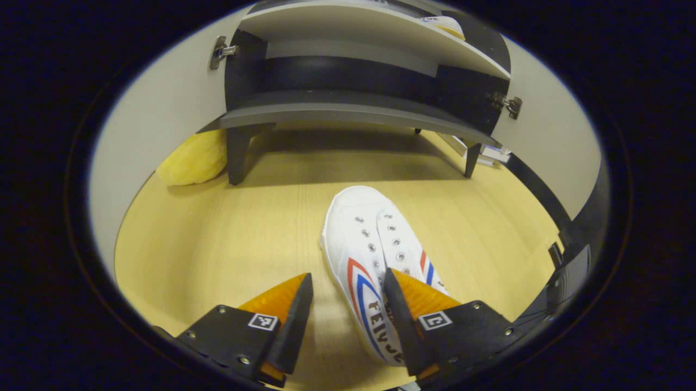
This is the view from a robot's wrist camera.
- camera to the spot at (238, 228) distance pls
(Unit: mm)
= 163
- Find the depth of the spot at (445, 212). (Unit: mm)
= 222
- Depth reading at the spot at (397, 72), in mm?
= 316
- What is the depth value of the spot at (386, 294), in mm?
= 116
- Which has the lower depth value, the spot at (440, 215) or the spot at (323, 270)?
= spot at (323, 270)
